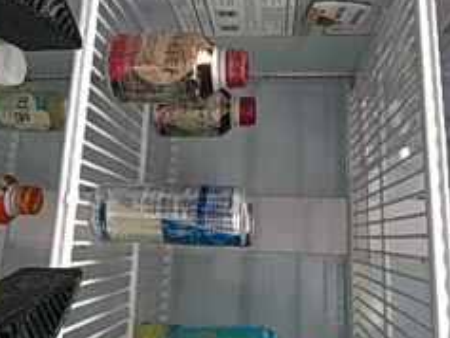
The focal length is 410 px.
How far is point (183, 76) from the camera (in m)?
0.369
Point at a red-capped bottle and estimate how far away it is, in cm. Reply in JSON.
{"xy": [207, 118], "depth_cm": 50.9}
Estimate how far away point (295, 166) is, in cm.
66.3
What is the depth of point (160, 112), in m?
0.514
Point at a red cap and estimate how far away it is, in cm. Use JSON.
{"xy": [236, 56], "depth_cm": 37.4}
